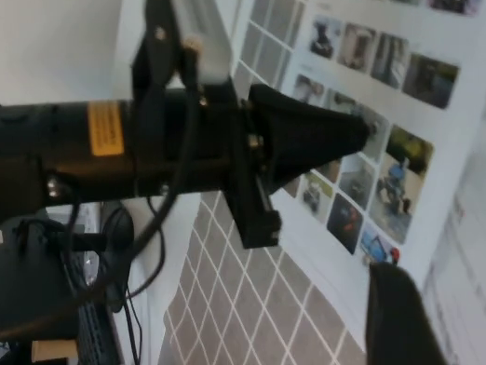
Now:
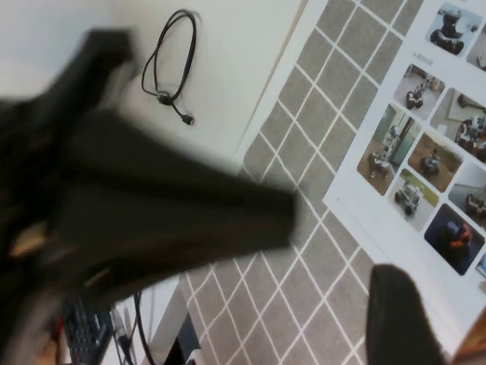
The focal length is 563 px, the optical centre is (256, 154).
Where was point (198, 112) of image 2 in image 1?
hidden
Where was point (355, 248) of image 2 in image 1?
[280, 252]
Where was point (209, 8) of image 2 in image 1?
hidden
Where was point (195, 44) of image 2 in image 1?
hidden
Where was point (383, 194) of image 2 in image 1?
[294, 196]
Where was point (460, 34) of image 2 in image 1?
[330, 40]
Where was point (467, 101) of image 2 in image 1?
[341, 97]
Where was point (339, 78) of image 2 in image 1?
hidden
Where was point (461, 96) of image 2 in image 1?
[336, 94]
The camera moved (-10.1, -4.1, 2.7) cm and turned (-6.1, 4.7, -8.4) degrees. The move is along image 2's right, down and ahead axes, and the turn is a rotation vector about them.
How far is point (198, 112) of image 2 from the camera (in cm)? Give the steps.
Same point in image 1: hidden, so can't triangulate
Estimated depth: about 69.5 cm
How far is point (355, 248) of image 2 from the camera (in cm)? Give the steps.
Same point in image 1: (280, 252)
Lens distortion: small
With the camera's turn undone = (280, 252) rotated by (6.1, -4.7, 8.4) degrees = (224, 190)
Shift in x = 224 - 355 = -131 px
Pixels from centre = 224 - 256 = -32 px
Depth = (focal length * move right - pixels from centre * move ahead) / shift = (563 * (-10.1) - (-32) * 2.7) / (-131) = (-5686.3 - (-86.4)) / (-131) = -5599.9 / (-131) = 42.7 cm
